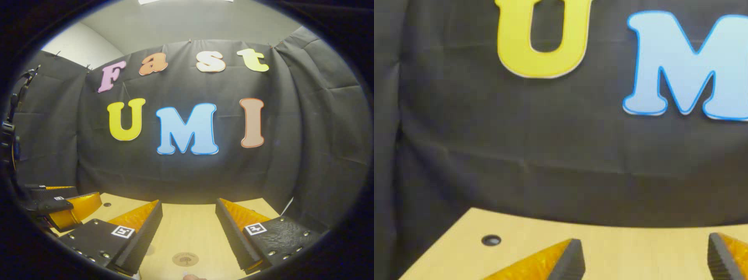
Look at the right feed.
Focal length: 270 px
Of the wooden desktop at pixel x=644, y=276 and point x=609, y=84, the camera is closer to the wooden desktop at pixel x=644, y=276.
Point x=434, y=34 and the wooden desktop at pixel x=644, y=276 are 105.5 cm apart.
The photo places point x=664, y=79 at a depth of 64.5 cm.
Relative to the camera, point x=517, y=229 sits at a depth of 74.7 cm.
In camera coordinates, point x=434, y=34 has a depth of 82.1 cm.
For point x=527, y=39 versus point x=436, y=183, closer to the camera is point x=527, y=39.
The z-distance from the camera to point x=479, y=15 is 75.5 cm.
